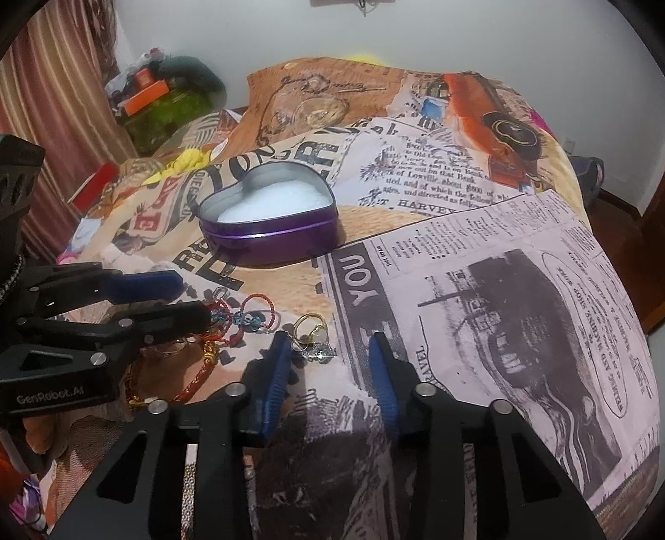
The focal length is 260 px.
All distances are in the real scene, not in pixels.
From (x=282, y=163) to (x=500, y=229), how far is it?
0.626 feet

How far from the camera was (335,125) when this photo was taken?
0.449 m

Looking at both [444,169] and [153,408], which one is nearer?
[153,408]

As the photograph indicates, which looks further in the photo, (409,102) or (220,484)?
(409,102)

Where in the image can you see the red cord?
(250, 314)

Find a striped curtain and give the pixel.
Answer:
(51, 102)

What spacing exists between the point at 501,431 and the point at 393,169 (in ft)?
0.744

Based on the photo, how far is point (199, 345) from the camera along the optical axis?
5.07 inches

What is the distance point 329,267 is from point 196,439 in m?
0.130

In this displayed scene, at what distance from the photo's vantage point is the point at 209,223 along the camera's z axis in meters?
0.159

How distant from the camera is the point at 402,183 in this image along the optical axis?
0.221m

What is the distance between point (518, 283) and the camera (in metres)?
0.136

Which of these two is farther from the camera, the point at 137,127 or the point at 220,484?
the point at 137,127

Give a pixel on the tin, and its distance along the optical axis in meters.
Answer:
(271, 231), 0.158 meters

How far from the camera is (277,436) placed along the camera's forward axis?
0.094 m

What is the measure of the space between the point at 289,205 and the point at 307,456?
16.1 cm

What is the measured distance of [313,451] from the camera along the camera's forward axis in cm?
8.6

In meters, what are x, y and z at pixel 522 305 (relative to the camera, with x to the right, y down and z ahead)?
(0.114, 0.020, 0.126)

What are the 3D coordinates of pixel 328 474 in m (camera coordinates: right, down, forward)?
(-0.001, 0.074, 0.074)

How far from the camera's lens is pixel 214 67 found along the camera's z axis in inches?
45.63
